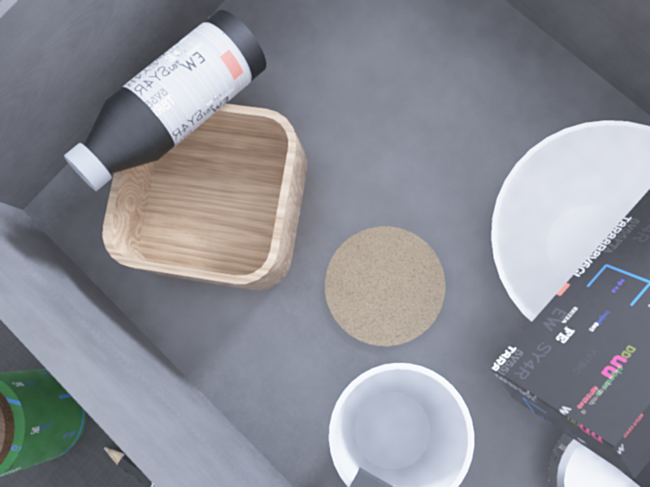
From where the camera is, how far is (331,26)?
0.55 m

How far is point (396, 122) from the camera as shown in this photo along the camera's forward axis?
53.4 cm

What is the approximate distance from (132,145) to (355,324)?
20.5 cm

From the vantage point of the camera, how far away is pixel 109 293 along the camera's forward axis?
53.8cm

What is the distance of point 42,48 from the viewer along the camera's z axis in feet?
1.44

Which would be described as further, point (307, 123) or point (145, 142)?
point (307, 123)

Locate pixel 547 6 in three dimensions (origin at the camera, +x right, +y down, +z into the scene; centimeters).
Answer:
(16.3, -17.4, 50.1)

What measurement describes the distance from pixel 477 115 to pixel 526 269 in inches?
4.93

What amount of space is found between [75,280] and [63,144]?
0.11m

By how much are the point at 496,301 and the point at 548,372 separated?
0.407ft

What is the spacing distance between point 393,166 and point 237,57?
147 millimetres

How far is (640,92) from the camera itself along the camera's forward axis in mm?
499

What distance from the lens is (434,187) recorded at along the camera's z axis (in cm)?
52.4

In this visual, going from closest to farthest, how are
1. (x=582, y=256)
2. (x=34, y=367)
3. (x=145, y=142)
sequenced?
1. (x=145, y=142)
2. (x=582, y=256)
3. (x=34, y=367)

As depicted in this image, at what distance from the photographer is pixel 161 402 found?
17.00 inches

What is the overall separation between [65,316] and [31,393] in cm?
7.3

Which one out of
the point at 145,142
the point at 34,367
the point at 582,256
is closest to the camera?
the point at 145,142

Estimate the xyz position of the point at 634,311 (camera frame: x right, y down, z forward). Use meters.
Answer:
(0.173, 0.038, 0.382)

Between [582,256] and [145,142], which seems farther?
[582,256]

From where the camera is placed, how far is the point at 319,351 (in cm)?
51.5

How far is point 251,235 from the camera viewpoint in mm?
530

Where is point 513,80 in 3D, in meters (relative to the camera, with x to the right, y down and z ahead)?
(0.146, -0.126, 0.529)
